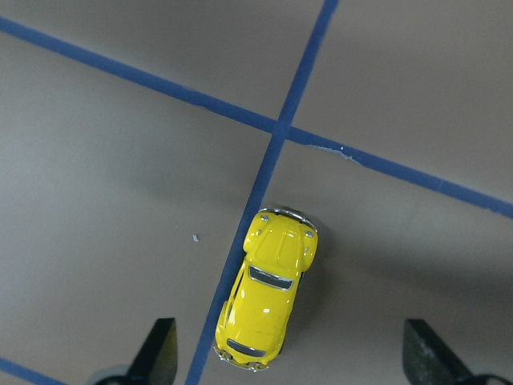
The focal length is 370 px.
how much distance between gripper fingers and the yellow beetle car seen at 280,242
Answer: Approximately 7.6 centimetres.
